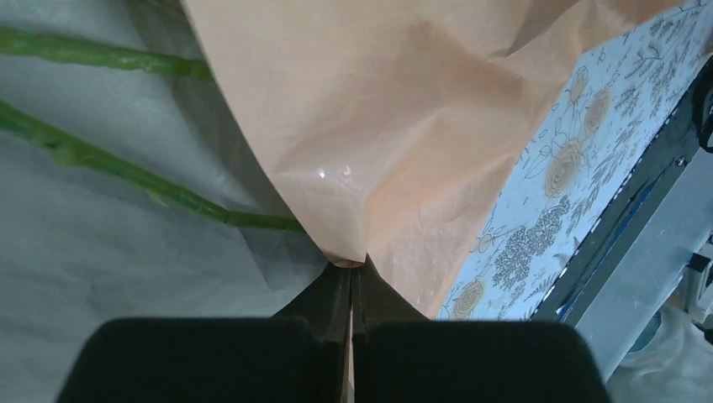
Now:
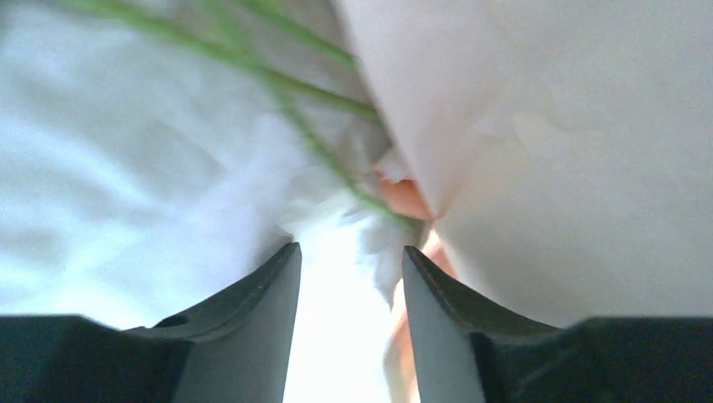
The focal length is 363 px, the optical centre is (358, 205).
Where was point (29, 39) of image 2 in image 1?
out of view
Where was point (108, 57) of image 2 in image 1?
out of view
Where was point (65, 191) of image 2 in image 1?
out of view
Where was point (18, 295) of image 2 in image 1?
out of view
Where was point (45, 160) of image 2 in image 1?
out of view
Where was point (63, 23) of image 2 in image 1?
out of view
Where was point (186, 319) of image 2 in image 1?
on the gripper
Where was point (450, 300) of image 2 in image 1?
on the gripper
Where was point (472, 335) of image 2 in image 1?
on the gripper
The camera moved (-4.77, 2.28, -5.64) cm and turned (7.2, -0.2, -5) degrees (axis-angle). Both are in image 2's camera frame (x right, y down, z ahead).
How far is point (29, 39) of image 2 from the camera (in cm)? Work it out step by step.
Match in image 1: out of view, so can't triangulate
Depth by eye ≈ 9.5 cm
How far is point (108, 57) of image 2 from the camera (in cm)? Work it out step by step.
Match in image 1: out of view, so can't triangulate
Depth by eye ≈ 10.4 cm
